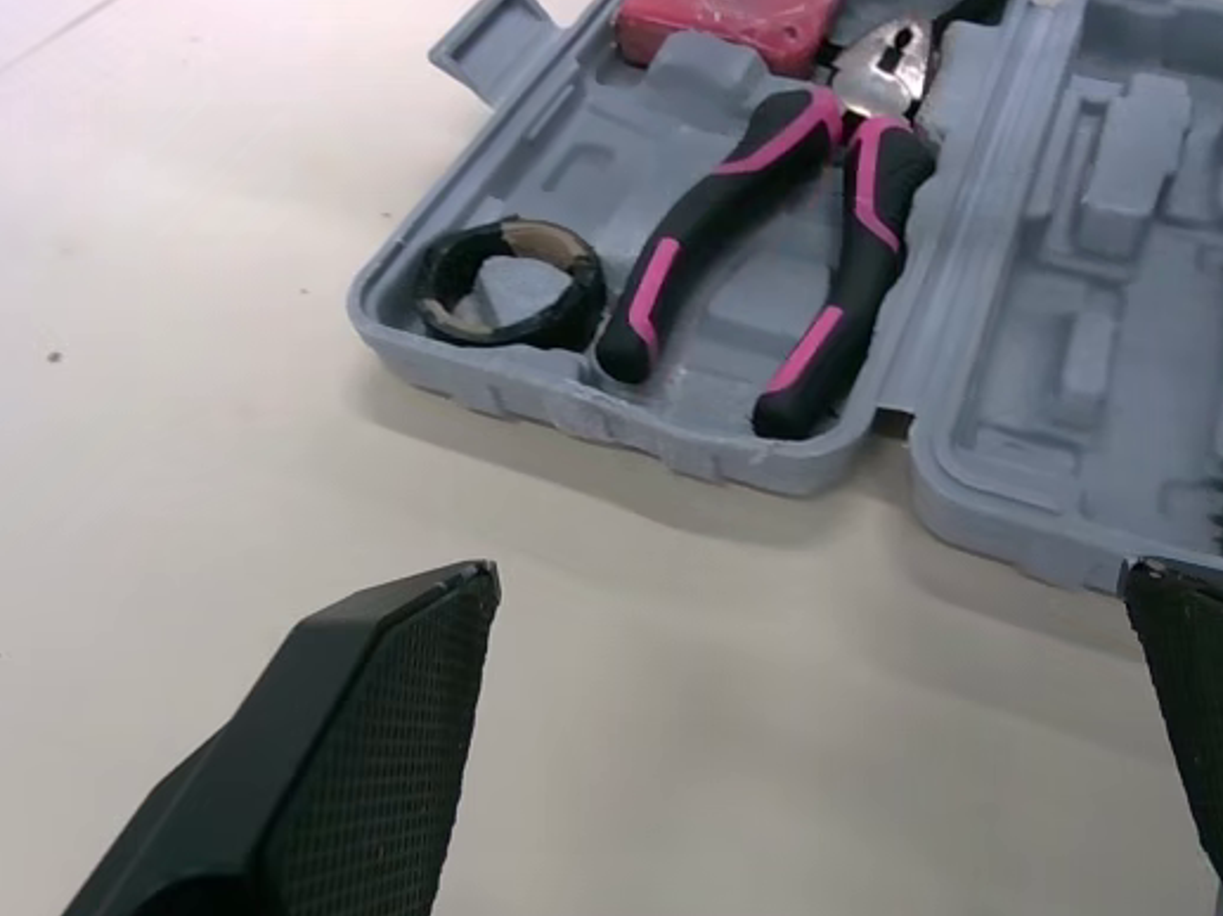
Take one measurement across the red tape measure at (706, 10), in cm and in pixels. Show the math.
Physical size ≈ 6.5 cm
Edge pixels: (618, 10), (836, 10)
Apparent size = 836 - 618 = 218 px
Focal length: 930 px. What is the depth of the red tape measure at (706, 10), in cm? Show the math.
Depth = focal length × physical size / apparent size = 930 × 6.5 / 218 = 27.7 cm
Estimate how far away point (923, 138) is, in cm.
23.6
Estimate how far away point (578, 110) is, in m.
0.255
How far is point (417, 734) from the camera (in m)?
0.080
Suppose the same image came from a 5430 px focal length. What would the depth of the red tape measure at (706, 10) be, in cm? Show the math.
Depth = focal length × physical size / apparent size = 5430 × 6.5 / 218 = 161.9 cm
